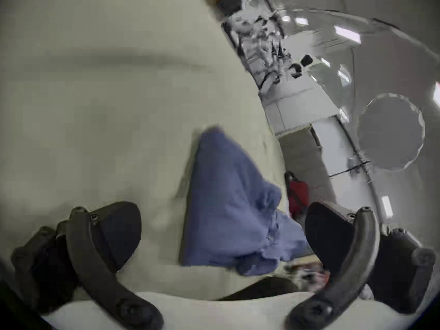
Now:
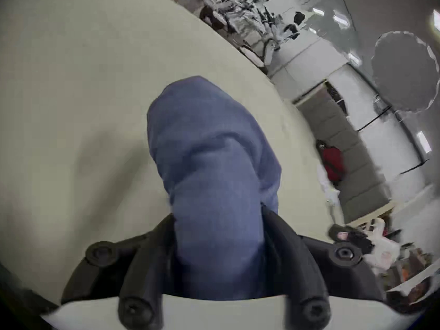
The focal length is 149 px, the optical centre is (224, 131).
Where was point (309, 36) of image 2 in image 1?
[309, 81]
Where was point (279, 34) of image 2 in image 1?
[283, 69]
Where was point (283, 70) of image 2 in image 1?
[274, 104]
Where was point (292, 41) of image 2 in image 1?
[293, 79]
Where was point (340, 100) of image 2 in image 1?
[319, 147]
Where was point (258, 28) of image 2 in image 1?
[265, 59]
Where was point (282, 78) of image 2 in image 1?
[271, 110]
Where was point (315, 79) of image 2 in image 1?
[300, 120]
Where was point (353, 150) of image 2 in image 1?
[321, 190]
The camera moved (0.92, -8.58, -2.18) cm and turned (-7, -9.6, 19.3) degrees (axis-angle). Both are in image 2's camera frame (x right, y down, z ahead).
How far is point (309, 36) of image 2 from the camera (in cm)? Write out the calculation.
Match in image 1: (309, 81)
Lens distortion: too large to triangulate
Estimated depth ≈ 280.6 cm
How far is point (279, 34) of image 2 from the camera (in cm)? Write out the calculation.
Match in image 1: (283, 69)
Lens distortion: too large to triangulate
Estimated depth ≈ 196.4 cm
